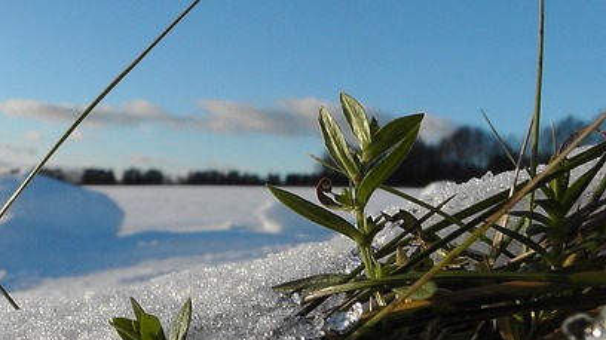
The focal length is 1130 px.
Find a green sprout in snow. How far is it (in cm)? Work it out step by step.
Pixel: (358, 175)
Edge pixels: (342, 233), (372, 118)
Size in pixels = √((372 - 342)² + (233 - 118)²) = 119 px
Physical size ≈ 3.4 cm
Distance from the camera = focal length · physical size / size in pixels = 1130 · 3.4 / 119 = 32.3 cm
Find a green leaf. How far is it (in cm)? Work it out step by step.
Pixel: (317, 214)
Edge pixels: (266, 186), (363, 238)
Size in pixels = √((363 - 266)² + (238 - 186)²) = 110 px
Physical size ≈ 3.1 cm
Distance from the camera = focal length · physical size / size in pixels = 1130 · 3.1 / 110 = 31.8 cm
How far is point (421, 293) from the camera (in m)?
0.299
